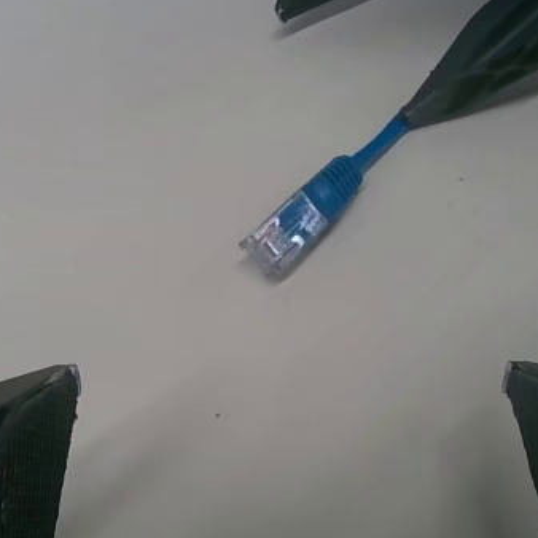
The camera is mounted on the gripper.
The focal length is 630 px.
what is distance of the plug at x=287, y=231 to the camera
156 mm
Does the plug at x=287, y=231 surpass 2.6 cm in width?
Nope
